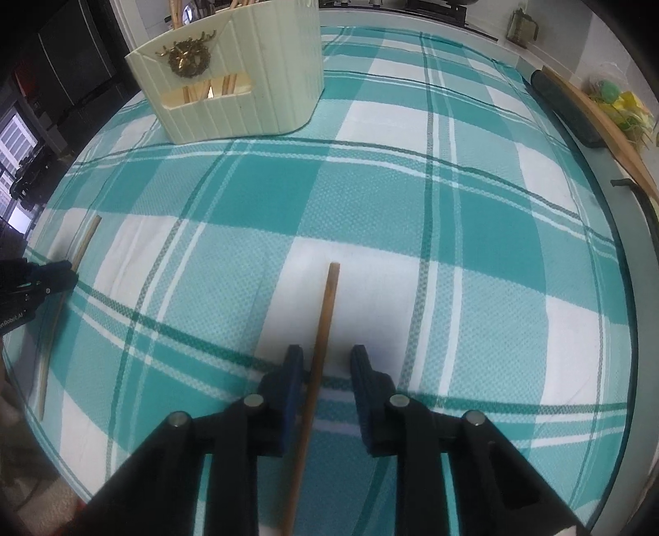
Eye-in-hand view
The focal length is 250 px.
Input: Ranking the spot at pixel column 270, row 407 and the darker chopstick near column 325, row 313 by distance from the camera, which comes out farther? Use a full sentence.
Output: Between the spot at pixel column 270, row 407 and the darker chopstick near column 325, row 313, the greater distance from the camera belongs to the darker chopstick near column 325, row 313.
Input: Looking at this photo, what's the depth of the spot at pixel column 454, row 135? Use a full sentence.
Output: The spot at pixel column 454, row 135 appears at a camera distance of 18.4 centimeters.
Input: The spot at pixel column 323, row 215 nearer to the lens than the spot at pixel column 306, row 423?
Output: no
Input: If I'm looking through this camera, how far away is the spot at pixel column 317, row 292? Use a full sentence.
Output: From where the picture was taken, the spot at pixel column 317, row 292 is about 13.8 centimeters away.
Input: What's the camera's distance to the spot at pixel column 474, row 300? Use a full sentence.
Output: The spot at pixel column 474, row 300 is at a depth of 13.0 centimeters.
